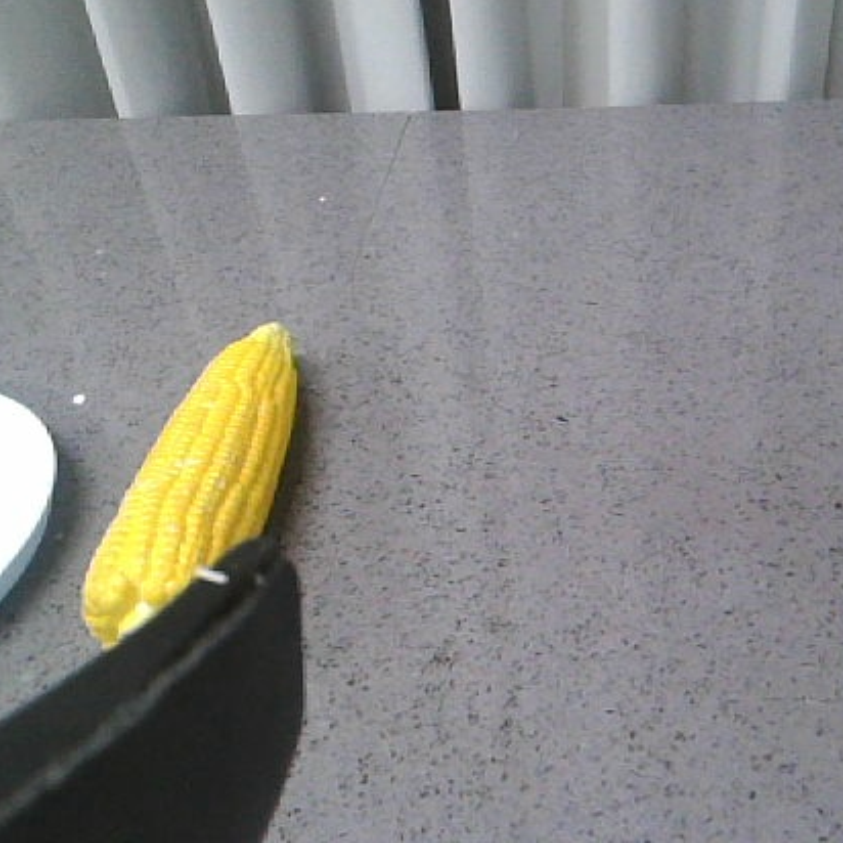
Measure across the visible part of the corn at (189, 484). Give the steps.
True size: about 4.9 cm
Edge pixels: (148, 459), (262, 527)
Size in pixels = sqrt((262 - 148)^2 + (527 - 459)^2) = 133 px
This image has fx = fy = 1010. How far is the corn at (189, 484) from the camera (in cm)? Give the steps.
Distance from the camera = focal length * true size / size in pixels = 1010 * 4.9 / 133 = 37.2 cm
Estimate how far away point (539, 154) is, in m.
0.686
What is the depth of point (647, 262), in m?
0.566
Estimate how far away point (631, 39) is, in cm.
72.3
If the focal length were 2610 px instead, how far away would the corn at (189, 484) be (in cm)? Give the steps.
Distance from the camera = focal length * true size / size in pixels = 2610 * 4.9 / 133 = 96.2 cm
